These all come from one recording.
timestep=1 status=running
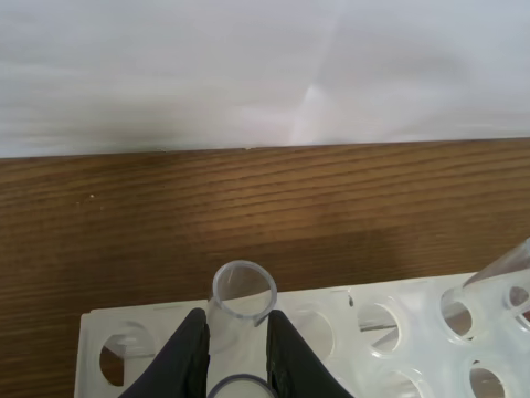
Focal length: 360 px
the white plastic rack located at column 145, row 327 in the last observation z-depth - 11.5 centimetres
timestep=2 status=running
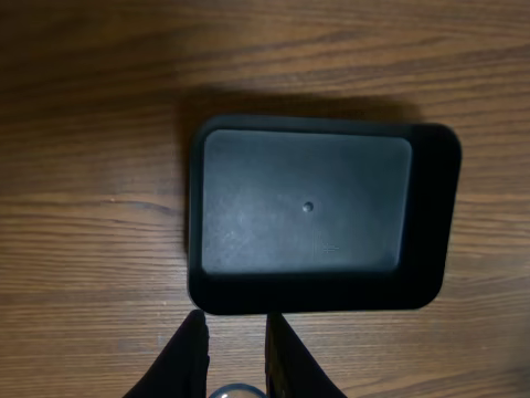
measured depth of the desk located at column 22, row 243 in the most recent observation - 24.2 centimetres
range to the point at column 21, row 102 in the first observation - 21.1 centimetres
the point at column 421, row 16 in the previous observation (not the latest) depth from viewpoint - 21.8 centimetres
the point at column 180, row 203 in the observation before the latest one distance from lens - 24.8 centimetres
